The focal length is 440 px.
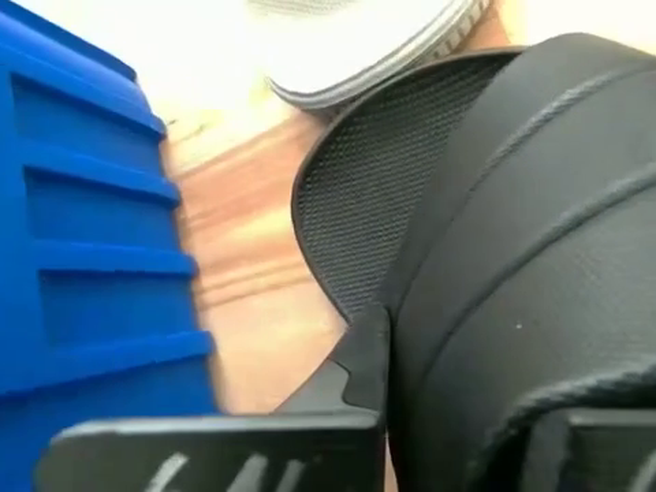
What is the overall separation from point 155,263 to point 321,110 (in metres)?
0.08

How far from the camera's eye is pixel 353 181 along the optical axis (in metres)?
0.14

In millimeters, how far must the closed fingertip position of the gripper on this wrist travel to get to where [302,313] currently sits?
65

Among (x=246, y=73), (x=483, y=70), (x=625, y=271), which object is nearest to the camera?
(x=625, y=271)

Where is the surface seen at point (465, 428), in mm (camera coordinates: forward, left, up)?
(59, -19, -25)

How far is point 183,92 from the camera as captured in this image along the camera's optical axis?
19.6cm

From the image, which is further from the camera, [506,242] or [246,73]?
[246,73]

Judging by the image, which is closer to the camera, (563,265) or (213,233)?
(563,265)

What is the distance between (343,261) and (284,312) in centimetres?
4.2

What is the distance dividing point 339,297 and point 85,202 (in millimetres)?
93

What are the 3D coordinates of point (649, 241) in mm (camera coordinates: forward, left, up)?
(55, -43, 1)

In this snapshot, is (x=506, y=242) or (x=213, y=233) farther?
(x=213, y=233)

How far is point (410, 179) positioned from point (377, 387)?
81 mm

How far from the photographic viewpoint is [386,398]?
0.205 ft

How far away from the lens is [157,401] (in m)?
0.15

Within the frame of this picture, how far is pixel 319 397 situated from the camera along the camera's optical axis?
0.06 m

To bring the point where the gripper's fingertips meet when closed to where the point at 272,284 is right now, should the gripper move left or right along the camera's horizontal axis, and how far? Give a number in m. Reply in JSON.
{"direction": "left", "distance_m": 0.040}

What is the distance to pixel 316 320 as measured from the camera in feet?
0.54

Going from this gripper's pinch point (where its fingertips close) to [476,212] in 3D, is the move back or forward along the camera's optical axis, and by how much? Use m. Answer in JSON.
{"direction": "back", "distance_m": 0.031}

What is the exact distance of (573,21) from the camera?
134 millimetres

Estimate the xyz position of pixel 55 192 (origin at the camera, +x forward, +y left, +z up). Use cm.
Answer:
(14.9, 8.7, 1.7)

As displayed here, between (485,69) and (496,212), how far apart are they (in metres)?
0.07

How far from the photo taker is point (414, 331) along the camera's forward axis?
82mm

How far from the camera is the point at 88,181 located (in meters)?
0.16

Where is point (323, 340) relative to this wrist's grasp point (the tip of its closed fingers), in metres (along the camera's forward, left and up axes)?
(0.055, 0.021, -0.016)

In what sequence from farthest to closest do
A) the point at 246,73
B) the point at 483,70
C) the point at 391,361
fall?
the point at 246,73 → the point at 483,70 → the point at 391,361

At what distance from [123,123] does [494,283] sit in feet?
0.55
